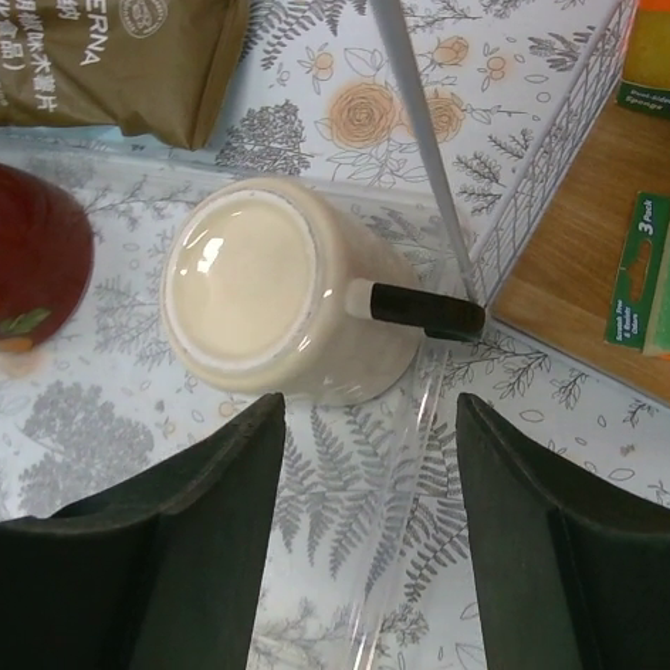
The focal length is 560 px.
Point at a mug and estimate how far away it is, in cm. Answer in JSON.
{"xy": [293, 301], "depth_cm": 19.6}
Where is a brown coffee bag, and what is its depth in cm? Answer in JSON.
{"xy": [138, 60], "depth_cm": 29.9}
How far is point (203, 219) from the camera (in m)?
0.21
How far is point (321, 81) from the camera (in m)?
0.32
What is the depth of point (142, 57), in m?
0.30
